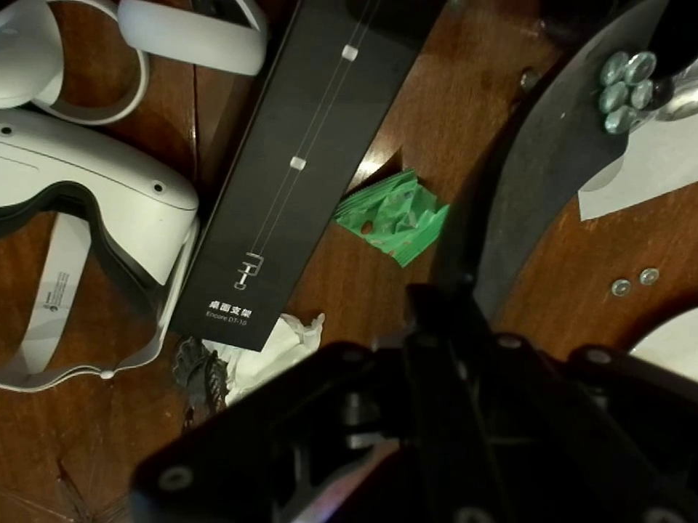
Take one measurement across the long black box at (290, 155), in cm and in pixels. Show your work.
True size ~ 8.5 cm
Edges: (245, 132), (347, 185)
Size in pixels = sqrt((347 - 245)**2 + (185 - 132)**2) = 115 px
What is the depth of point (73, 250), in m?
0.470
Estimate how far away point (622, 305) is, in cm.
61.0
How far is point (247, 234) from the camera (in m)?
0.419
